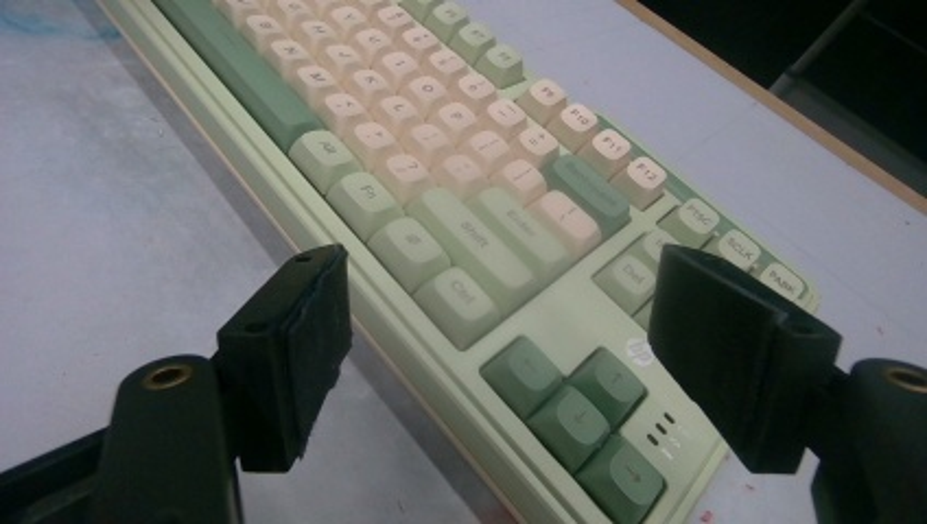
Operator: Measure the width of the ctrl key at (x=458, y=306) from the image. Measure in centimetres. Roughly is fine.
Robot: It's about 2 centimetres across.
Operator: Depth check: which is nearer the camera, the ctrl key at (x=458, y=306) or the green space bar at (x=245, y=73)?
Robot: the ctrl key
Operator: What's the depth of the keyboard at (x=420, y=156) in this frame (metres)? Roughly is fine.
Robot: Around 0.18 metres.
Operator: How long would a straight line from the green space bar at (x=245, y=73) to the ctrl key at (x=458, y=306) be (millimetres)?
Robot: Estimated: 121 millimetres.
